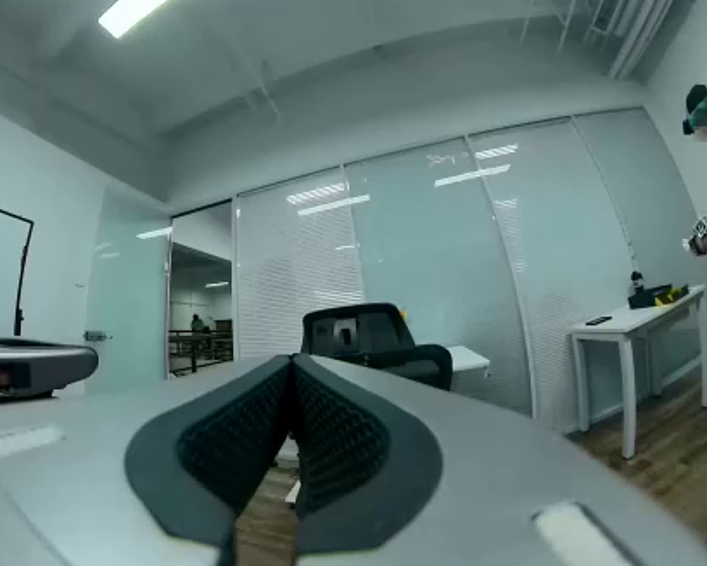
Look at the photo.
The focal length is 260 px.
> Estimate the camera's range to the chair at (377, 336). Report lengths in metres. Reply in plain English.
The distance from the camera to the chair at (377, 336) is 0.795 m.
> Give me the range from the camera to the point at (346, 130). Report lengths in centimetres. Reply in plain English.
The range from the camera to the point at (346, 130) is 213.7 cm.
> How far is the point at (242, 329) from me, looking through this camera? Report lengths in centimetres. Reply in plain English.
From the viewpoint of this photo, the point at (242, 329) is 217.0 cm away.
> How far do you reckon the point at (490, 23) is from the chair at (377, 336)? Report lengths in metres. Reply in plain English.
The estimated distance from the chair at (377, 336) to the point at (490, 23) is 3.153 m.
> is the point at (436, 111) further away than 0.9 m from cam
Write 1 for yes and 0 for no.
1
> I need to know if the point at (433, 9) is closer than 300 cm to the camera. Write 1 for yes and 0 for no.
1
